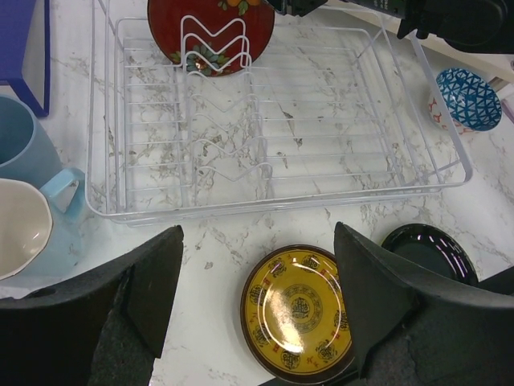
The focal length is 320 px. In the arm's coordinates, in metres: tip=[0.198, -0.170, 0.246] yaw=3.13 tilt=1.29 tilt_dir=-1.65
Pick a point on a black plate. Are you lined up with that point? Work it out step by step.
Black plate: at (426, 245)
Spot straight below the gripper: (216, 290)
Error right in the image ≈ 0.276 m
Error up in the image ≈ 0.059 m
Image right, in the arm's axes = (cos(yaw), sin(yaw)) = (cos(3.13), sin(3.13)) = (-1.000, 0.012)
Image up, in the arm's axes = (-sin(yaw), cos(yaw)) = (-0.012, -1.000)
Move = error right × image right + error up × image up = 0.276 × (-1.000, 0.012) + 0.059 × (-0.012, -1.000) = (-0.277, -0.056) m
New position = tip + move = (0.198, -0.170) + (-0.277, -0.056) = (-0.079, -0.226) m
Length of the move = √((-0.277)² + (-0.056)²) = 0.283 m
Lined up (within 0.02 m)? 0.283 ≥ 0.02, so no
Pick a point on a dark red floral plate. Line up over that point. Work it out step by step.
Dark red floral plate: at (214, 14)
Spot straight below the gripper: (216, 290)
Error right in the image ≈ -0.027 m
Error up in the image ≈ 0.313 m
Image right, in the arm's axes = (cos(yaw), sin(yaw)) = (cos(3.13), sin(3.13)) = (-1.000, 0.012)
Image up, in the arm's axes = (-sin(yaw), cos(yaw)) = (-0.012, -1.000)
Move = error right × image right + error up × image up = -0.027 × (-1.000, 0.012) + 0.313 × (-0.012, -1.000) = (0.023, -0.313) m
New position = tip + move = (0.198, -0.170) + (0.023, -0.313) = (0.221, -0.483) m
Length of the move = √(0.023² + (-0.313)²) = 0.314 m
Lined up before moving (within 0.02 m)? 0.314 ≥ 0.02, so no
